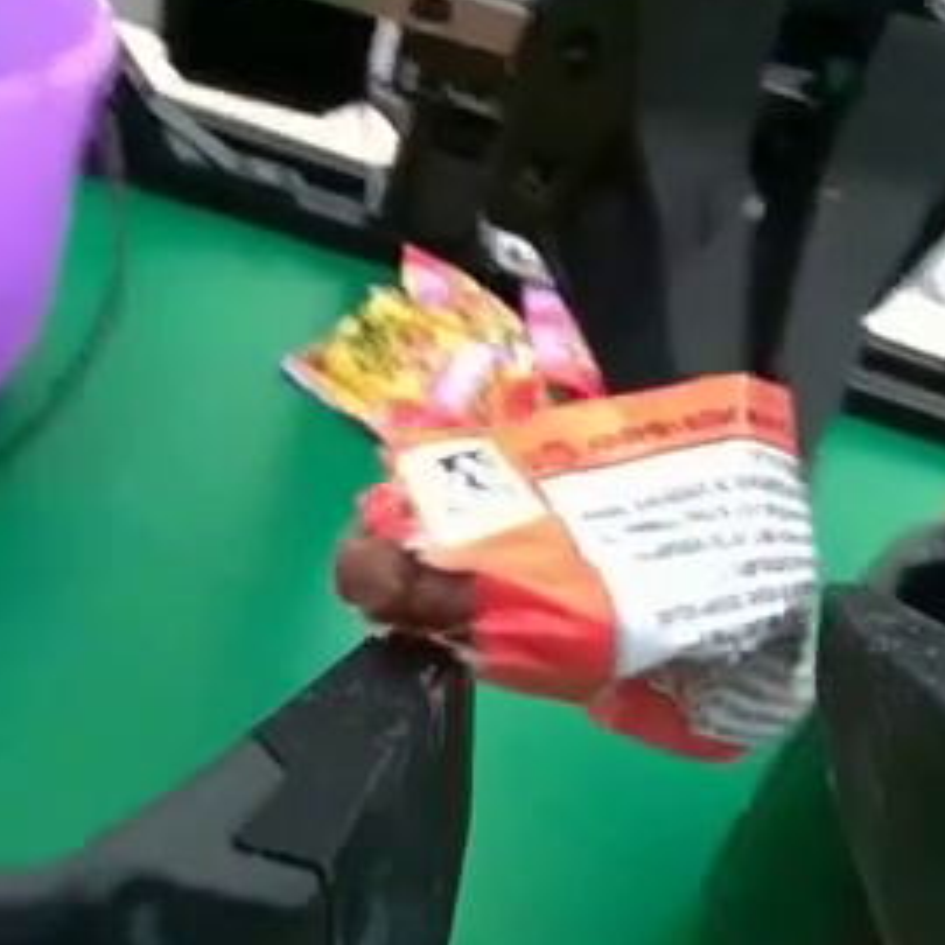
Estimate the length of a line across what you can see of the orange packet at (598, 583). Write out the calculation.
Actual size ≈ 3.2 cm
Opposite edges: (568, 404), (623, 732)
Size in the image = √((623 - 568)² + (732 - 404)²) = 333 px
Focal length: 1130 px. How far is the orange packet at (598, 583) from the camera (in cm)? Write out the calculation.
Distance = focal length · actual size / size in the image = 1130 · 3.2 / 333 = 10.9 cm
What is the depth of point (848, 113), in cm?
15.5
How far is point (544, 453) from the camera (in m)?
0.107
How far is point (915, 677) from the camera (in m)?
0.083
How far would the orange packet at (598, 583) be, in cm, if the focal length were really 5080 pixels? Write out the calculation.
Distance = focal length · actual size / size in the image = 5080 · 3.2 / 333 = 48.8 cm
